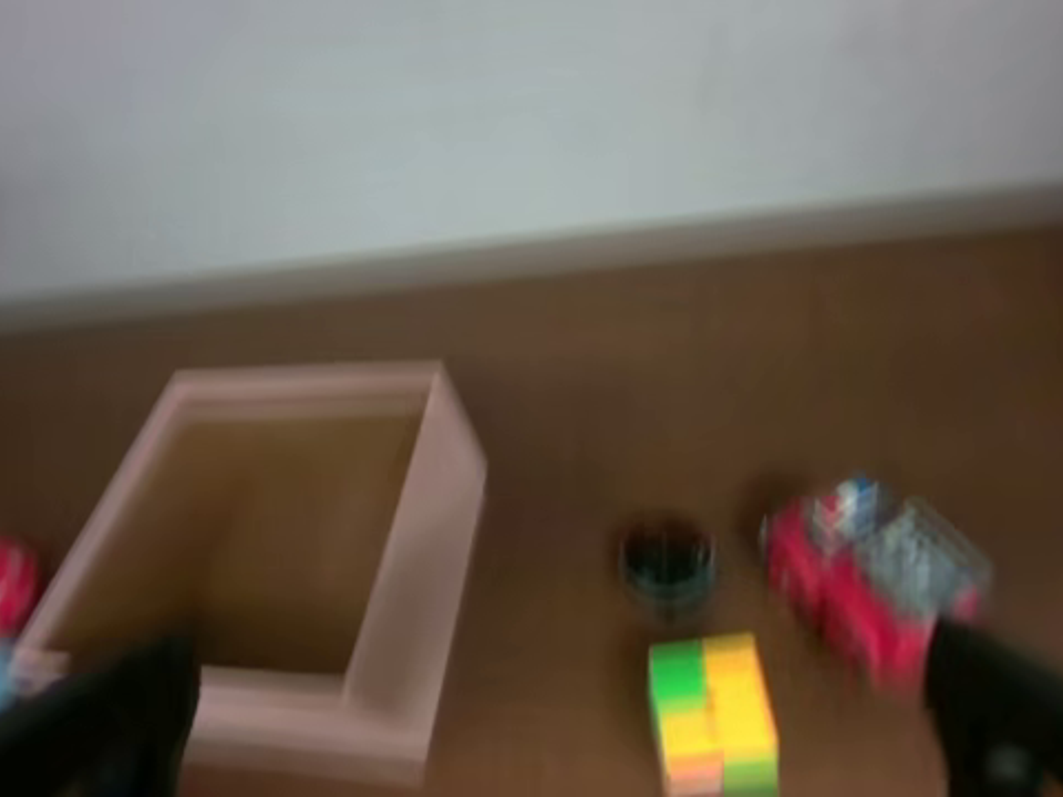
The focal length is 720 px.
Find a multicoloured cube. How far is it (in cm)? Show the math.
Location: (716, 738)
Edge pixels: (657, 727), (768, 711)
Size in pixels = √((768 - 657)² + (727 - 711)²) = 112 px
Real size ≈ 4.9 cm
Distance = focal length · real size / size in pixels = 720 · 4.9 / 112 = 31.5 cm
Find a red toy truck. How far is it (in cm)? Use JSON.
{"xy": [873, 565], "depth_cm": 32.4}
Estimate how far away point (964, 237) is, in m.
0.57
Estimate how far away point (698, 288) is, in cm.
58.7
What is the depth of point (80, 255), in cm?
73.1
